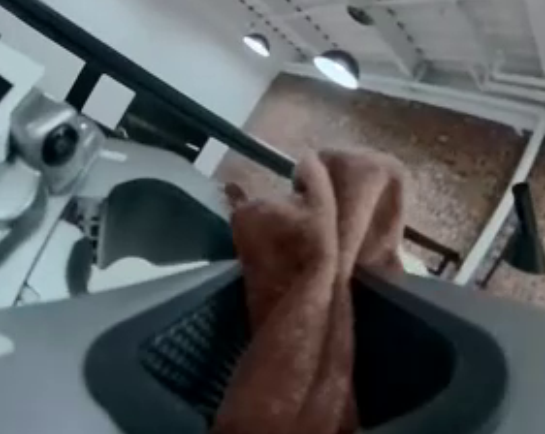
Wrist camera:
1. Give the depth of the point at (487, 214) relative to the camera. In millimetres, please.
approximately 2330 millimetres
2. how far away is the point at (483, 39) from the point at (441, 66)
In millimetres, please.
approximately 1081 millimetres
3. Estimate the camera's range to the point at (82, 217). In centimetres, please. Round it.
approximately 12 centimetres
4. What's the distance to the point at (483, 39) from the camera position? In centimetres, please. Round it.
approximately 191 centimetres
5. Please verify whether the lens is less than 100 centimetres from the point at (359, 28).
no
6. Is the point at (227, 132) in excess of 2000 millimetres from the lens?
no
